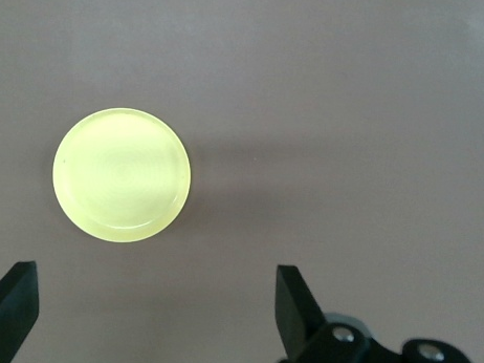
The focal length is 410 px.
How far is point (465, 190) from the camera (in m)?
0.58
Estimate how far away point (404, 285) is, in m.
0.59
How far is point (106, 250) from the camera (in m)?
0.58
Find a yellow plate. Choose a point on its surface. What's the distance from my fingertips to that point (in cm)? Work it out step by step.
Where the fingertips would meet: pixel (160, 273), depth ≈ 16.4 cm
Yellow plate: pixel (123, 174), depth ≈ 56.2 cm
Ahead = object depth - fingertip depth = 56.2 - 16.4 = 39.8 cm
Right of the fingertips ≈ -7.8 cm
Down from the fingertips ≈ 0.8 cm
Straight-line distance = sqrt(ahead^2 + right^2 + down^2) = sqrt(39.8^2 + (-7.8)^2 + 0.8^2) = 40.6 cm
